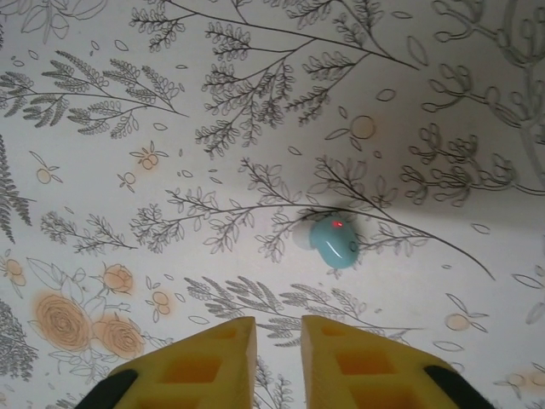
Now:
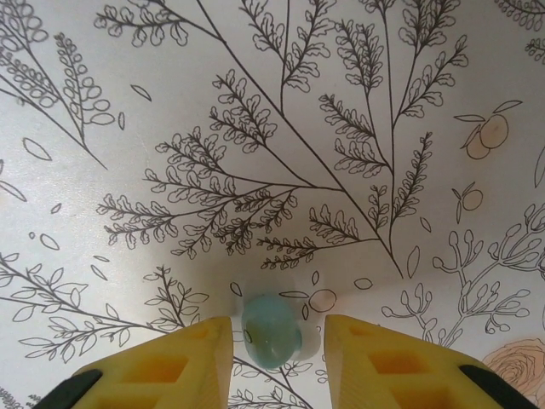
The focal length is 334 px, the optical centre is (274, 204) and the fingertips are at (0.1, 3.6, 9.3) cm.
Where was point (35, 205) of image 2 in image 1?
[172, 156]
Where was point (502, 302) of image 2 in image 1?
out of view
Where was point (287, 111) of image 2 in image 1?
[248, 19]
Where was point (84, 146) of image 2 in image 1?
[175, 111]
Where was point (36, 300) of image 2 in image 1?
[198, 212]
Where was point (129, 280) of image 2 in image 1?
[232, 177]
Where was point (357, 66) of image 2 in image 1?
out of view
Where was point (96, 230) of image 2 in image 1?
[201, 154]
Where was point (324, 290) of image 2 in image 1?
[358, 118]
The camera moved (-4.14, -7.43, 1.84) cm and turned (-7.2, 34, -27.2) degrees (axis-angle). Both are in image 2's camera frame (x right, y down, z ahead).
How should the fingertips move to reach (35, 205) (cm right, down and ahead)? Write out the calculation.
Same point in image 1: (172, 156)
Lens distortion: small
Corrected for the turn = (172, 156) rotated by (7.2, -34, 27.2) degrees = (-64, -48)
Shift in y = -48 − 205 = -253 px
Pixels from centre = -48 − 204 = -252 px
Depth = (focal length × move down − pixels from centre × move ahead) / shift = (334 × (-7.43) − (-252) × 1.84) / (-253) = (-2481.62 − (-463.68)) / (-253) = -2017.94 / (-253) = 8.0 cm
Right of the camera = (x − centre x) × depth / focal length = (35 − 274) × 8.0 / 334 = -5.7 cm
Down from the camera = (y − centre y) × depth / focal length = (205 − 204) × 8.0 / 334 = 0.0 cm
From the fingertips = (right, down, depth) − fingertips = (-5.7, 0.0, 8.0) − (0.1, 3.6, 9.3) = (-5.8, -3.6, -1.3) cm
If I closed now, would that point be between the fingertips? no
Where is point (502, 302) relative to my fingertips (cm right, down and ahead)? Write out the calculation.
Same point in image 1: out of view, so can't triangulate
Depth ≈ 11.9 cm
Right of the camera = (x − centre x) × depth / focal length = (502 − 274) × 11.9 / 334 = 8.1 cm
Down from the camera = (y − centre y) × depth / focal length = (302 − 204) × 11.9 / 334 = 3.5 cm
From the fingertips = (right, down, depth) − fingertips = (8.1, 3.5, 11.9) − (0.1, 3.6, 9.3) = (8.0, -0.1, 2.6) cm
If I closed now, would that point be between the fingertips? no
